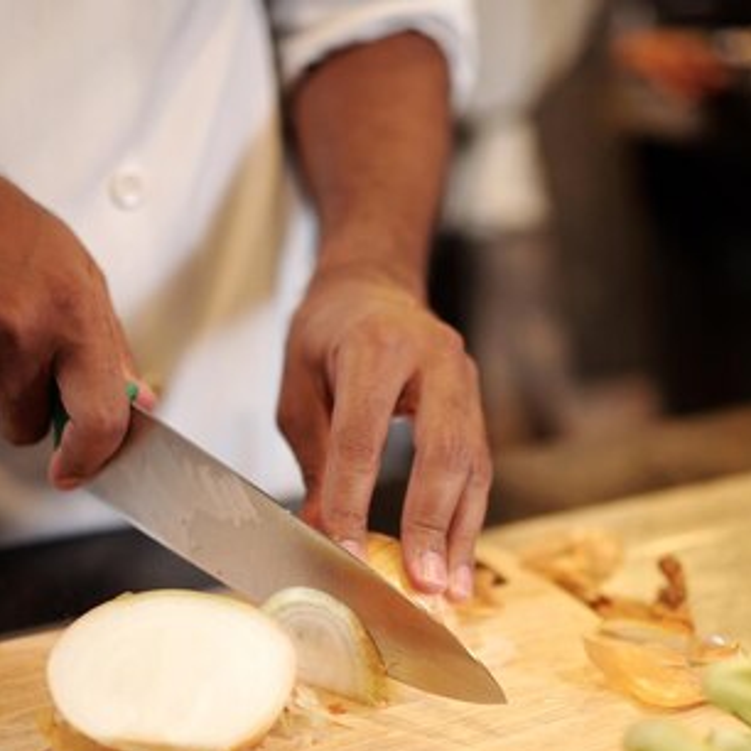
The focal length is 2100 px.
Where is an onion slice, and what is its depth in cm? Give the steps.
Location: (173, 676)
Edge pixels: (47, 676), (295, 676)
Size in pixels = 295 - 47 = 248 px
True size ≈ 9.3 cm
Distance = focal length * true size / size in pixels = 2100 * 9.3 / 248 = 78.8 cm
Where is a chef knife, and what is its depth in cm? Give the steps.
Location: (273, 553)
Edge pixels: (116, 455), (504, 700)
Size in pixels = sqrt((504 - 116)^2 + (700 - 455)^2) = 459 px
True size ≈ 18.5 cm
Distance = focal length * true size / size in pixels = 2100 * 18.5 / 459 = 84.6 cm
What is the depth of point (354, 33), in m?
1.06
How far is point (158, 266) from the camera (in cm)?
104.0
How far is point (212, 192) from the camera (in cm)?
106.0
